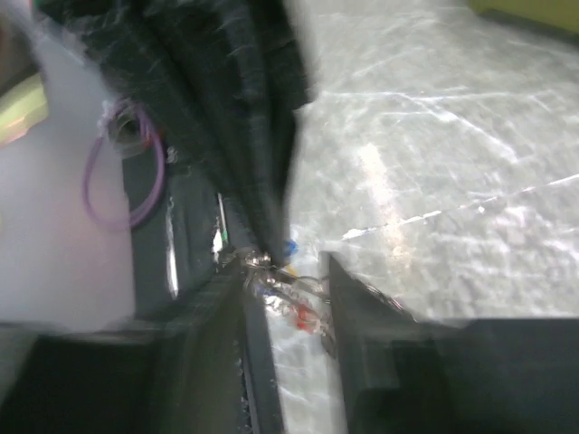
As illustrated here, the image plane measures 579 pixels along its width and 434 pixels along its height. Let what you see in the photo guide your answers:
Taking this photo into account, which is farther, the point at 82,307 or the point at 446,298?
the point at 82,307

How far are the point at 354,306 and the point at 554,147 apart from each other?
417mm

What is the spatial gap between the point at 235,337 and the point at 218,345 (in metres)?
0.025

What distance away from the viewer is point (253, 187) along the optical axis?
0.478ft

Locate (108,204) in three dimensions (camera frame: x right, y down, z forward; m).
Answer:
(-0.253, -0.014, 0.476)

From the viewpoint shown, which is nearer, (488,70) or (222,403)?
(222,403)

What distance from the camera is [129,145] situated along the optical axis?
0.499m

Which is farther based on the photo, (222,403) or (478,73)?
(478,73)

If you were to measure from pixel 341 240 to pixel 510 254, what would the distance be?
0.573 feet

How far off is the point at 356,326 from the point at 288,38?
11.5 centimetres

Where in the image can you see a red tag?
(300, 316)

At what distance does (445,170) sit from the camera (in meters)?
0.405

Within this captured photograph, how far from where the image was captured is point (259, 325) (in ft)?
1.285

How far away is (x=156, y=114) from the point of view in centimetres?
12.7

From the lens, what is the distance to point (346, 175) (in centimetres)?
42.6

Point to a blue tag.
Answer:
[289,247]

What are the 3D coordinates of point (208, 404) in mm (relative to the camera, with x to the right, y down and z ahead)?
(-21, 46, 85)

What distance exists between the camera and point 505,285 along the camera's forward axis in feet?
1.165

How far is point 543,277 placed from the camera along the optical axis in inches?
13.80
